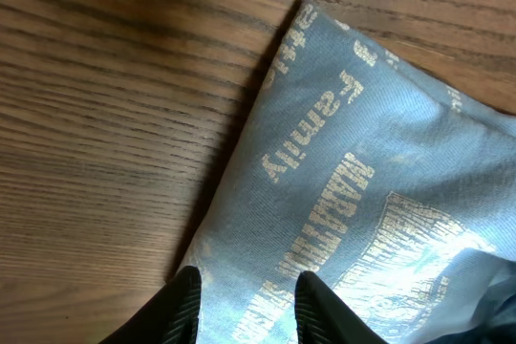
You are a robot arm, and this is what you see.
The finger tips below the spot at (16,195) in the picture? yes
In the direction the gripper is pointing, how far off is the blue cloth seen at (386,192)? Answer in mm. 27 mm
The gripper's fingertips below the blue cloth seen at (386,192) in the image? yes
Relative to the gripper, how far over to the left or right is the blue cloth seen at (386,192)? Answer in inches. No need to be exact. 2 in to the right
